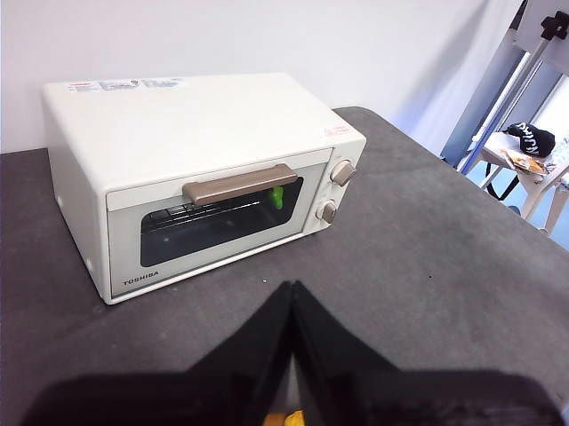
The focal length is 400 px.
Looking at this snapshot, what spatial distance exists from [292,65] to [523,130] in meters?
1.48

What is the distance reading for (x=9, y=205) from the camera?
0.59m

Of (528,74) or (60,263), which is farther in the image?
(528,74)

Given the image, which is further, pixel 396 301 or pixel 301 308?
pixel 396 301

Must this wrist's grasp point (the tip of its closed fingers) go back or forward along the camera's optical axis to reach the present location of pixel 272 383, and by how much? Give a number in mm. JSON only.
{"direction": "back", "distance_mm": 34}

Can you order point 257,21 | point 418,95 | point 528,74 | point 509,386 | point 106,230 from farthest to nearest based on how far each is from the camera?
1. point 418,95
2. point 528,74
3. point 257,21
4. point 106,230
5. point 509,386

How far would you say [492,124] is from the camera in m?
1.27

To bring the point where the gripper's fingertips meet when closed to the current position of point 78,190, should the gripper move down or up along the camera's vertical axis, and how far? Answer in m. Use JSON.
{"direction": "up", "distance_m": 0.054}

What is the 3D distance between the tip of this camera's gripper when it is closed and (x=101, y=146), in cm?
35.1

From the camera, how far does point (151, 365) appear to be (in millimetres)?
461

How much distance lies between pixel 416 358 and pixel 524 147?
1.72m

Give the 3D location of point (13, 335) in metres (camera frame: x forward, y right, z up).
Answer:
(0.449, -0.308, -0.136)

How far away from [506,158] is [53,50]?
1.85m

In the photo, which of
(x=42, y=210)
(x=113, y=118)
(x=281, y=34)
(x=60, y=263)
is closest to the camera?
(x=113, y=118)

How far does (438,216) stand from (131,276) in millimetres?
609

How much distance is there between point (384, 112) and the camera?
1.28 m

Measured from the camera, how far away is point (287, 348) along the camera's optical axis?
11.0cm

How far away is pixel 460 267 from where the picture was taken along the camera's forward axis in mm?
722

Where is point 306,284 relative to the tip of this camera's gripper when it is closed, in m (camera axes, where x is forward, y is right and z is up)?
(0.481, 0.022, -0.077)

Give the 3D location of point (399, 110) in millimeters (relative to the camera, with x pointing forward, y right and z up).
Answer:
(1325, 355, 338)

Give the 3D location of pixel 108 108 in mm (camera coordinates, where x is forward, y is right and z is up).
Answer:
(456, -206, 118)

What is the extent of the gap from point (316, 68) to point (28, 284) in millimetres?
752

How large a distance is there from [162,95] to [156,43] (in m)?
0.25

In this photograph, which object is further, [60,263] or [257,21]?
[257,21]

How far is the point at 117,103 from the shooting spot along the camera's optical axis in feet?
1.54

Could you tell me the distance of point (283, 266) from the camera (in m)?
0.62

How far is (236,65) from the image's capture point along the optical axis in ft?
2.72
